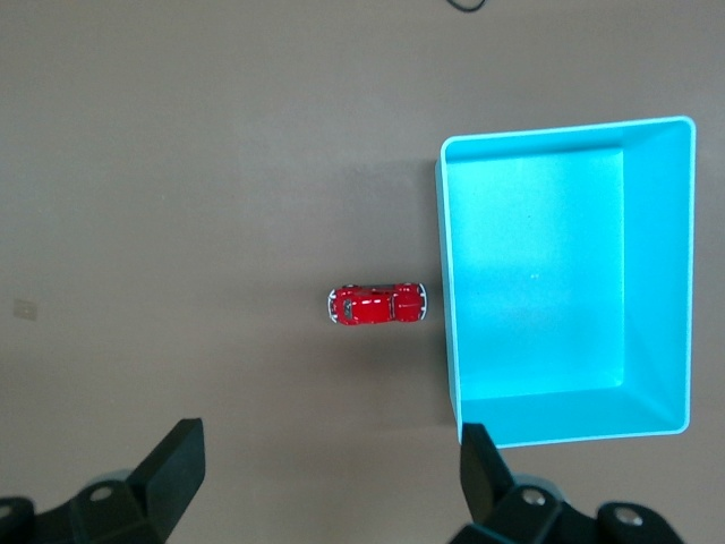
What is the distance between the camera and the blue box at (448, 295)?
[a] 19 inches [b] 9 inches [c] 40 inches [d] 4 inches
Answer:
a
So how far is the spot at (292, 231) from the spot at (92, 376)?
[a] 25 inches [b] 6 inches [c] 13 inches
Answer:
c
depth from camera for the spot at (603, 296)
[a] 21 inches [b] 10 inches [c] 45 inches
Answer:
a
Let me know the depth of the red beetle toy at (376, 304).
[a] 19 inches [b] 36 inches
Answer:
a
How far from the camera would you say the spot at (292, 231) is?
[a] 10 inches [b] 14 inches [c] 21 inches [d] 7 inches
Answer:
c
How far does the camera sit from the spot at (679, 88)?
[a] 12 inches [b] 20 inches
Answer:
b
